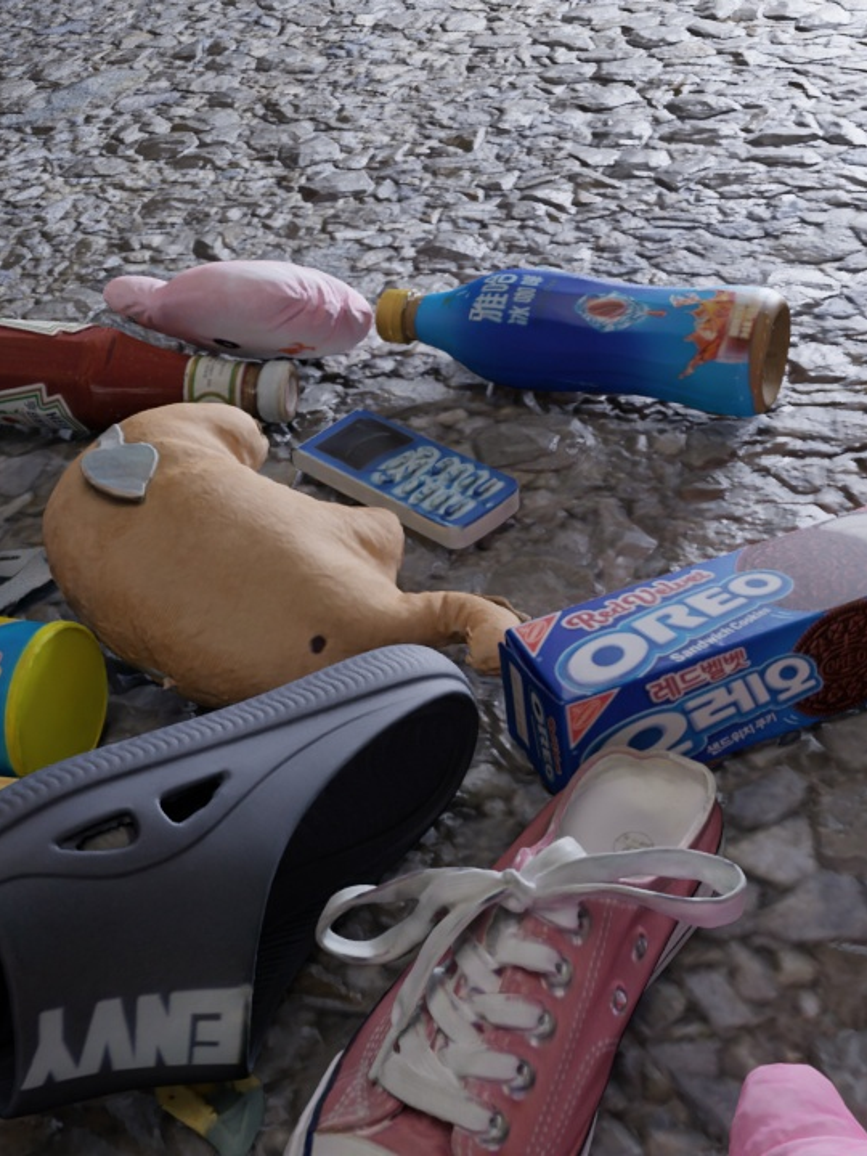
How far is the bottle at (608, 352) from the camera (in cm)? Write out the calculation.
Opposite edges: (376, 320), (786, 354)
Physical size ≈ 21.9 cm
Apparent size = √((786 - 376)² + (354 - 320)²) = 411 px
Focal length ≈ 1470 px
Depth = focal length × physical size / apparent size = 1470 × 21.9 / 411 = 78.3 cm
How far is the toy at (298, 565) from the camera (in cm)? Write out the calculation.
Opposite edges: (126, 418), (495, 673)
Physical size ≈ 19.6 cm
Apparent size = √((495 - 126)² + (673 - 418)²) = 449 px
Depth = focal length × physical size / apparent size = 1470 × 19.6 / 449 = 64.2 cm
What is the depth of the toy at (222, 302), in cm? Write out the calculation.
Opposite edges: (109, 308), (372, 308)
Physical size ≈ 15.3 cm
Apparent size = 372 - 109 = 263 px
Depth = focal length × physical size / apparent size = 1470 × 15.3 / 263 = 85.5 cm
